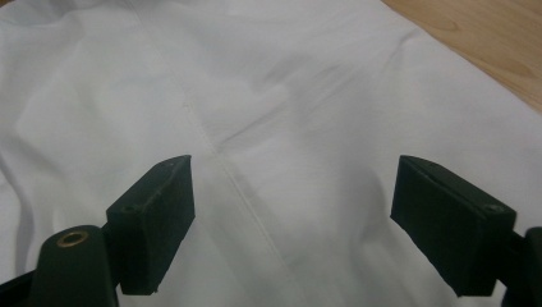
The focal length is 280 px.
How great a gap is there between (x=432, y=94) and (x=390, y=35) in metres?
0.043

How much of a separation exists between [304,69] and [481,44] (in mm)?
114

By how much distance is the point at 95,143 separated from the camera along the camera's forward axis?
146 millimetres

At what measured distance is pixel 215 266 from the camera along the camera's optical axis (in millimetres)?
115

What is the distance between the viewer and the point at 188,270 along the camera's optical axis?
0.115m

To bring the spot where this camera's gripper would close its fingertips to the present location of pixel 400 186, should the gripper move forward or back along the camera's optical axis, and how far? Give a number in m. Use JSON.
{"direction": "back", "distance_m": 0.024}

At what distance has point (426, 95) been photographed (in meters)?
0.143

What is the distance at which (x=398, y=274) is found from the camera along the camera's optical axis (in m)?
0.112

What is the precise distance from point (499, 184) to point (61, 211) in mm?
199

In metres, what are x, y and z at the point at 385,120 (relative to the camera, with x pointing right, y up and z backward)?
(0.057, 0.016, -0.138)

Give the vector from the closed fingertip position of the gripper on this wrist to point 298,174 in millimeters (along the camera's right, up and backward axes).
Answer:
(4, -4, -20)

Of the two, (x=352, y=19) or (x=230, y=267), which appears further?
(x=352, y=19)

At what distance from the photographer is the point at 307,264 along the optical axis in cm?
11.4

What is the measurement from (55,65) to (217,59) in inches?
4.14

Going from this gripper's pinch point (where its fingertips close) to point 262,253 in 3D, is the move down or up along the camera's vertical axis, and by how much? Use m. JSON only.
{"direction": "down", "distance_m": 0.036}

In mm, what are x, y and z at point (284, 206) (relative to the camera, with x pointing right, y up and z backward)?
(6, -24, -126)

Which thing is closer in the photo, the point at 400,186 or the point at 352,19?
the point at 400,186

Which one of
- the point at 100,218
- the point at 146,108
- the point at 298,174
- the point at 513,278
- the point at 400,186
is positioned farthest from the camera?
the point at 146,108

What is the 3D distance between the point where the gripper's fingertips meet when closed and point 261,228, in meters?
0.031

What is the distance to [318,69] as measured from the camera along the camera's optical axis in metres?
0.156

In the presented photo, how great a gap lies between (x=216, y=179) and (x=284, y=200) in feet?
0.111

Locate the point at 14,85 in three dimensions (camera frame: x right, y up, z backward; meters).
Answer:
(-0.158, 0.042, -0.171)

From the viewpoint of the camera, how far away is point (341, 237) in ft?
0.386

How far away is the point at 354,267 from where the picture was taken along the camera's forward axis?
113mm

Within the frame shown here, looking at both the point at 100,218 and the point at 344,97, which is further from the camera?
the point at 344,97

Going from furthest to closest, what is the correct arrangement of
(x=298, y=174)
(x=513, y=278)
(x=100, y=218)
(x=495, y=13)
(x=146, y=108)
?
1. (x=495, y=13)
2. (x=146, y=108)
3. (x=298, y=174)
4. (x=100, y=218)
5. (x=513, y=278)
